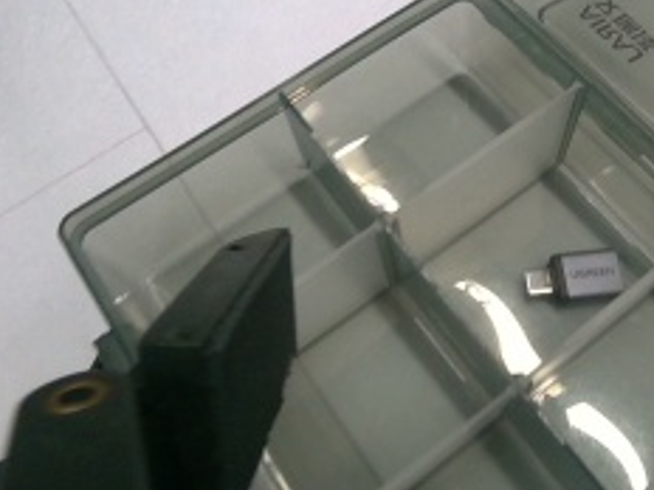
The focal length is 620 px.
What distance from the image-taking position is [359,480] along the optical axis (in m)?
0.164

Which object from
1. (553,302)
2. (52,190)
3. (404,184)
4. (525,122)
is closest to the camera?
(525,122)

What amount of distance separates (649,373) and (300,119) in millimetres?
117

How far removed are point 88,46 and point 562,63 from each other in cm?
17.3

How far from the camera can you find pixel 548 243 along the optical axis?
0.177 meters

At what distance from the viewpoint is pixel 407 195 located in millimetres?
193

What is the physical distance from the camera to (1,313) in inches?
8.00

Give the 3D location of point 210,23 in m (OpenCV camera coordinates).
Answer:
(-0.042, -0.082, 0.234)

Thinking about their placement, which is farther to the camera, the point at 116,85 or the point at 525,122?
the point at 116,85

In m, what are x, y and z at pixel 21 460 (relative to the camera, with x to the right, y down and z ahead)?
(-0.028, 0.020, 0.062)

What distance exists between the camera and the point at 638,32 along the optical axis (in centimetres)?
20.0

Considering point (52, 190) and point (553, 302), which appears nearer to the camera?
point (553, 302)

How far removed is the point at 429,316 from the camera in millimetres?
173

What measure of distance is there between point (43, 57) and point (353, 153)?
124 millimetres

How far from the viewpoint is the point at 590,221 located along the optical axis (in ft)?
0.581

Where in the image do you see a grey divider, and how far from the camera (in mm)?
(491, 181), 164 mm

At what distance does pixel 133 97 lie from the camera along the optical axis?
0.746 feet

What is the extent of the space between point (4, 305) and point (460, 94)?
0.159 meters
